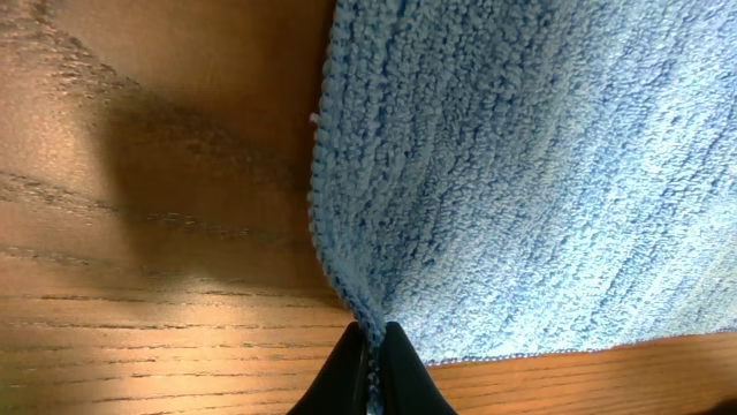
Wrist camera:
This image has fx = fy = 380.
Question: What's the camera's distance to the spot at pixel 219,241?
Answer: 8.1cm

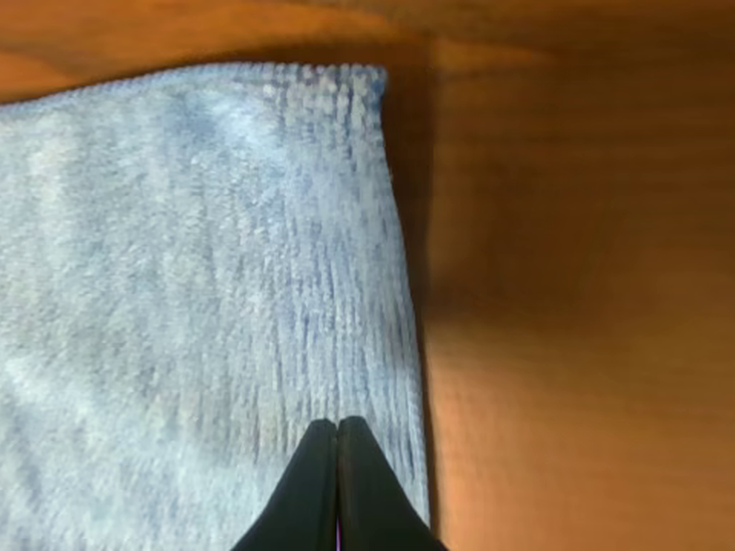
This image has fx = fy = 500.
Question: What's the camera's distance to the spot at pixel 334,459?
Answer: 8.4cm

